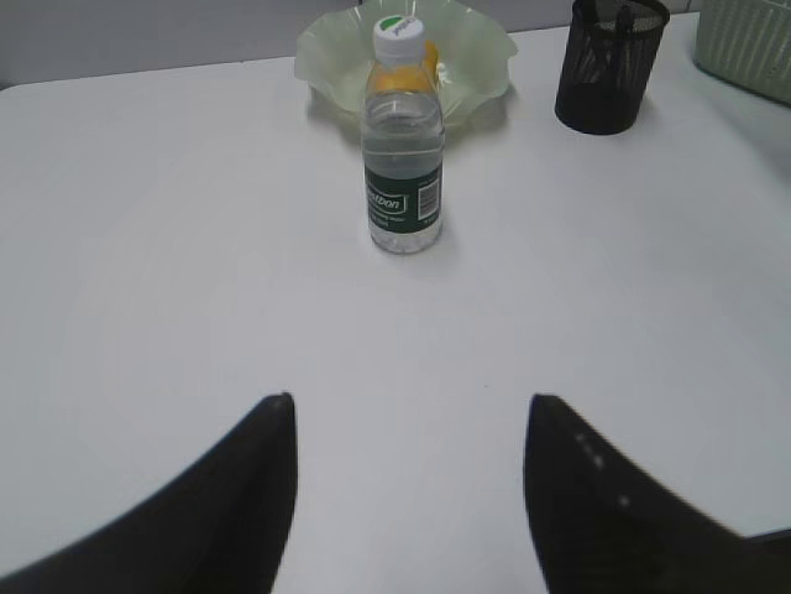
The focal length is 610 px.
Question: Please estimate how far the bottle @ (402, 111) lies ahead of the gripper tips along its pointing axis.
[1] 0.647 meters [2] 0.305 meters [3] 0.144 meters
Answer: [2] 0.305 meters

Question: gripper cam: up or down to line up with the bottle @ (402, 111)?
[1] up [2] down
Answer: [1] up

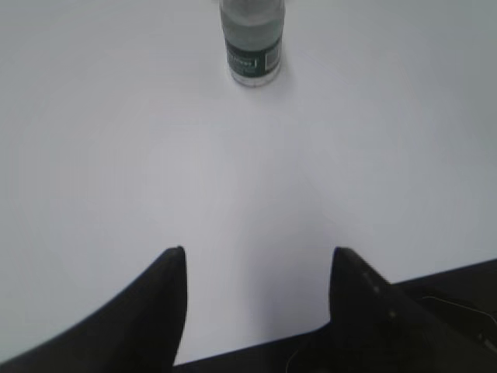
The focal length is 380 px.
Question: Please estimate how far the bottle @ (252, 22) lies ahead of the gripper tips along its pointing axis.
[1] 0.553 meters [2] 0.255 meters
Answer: [2] 0.255 meters

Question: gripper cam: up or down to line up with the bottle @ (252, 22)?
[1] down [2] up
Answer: [2] up

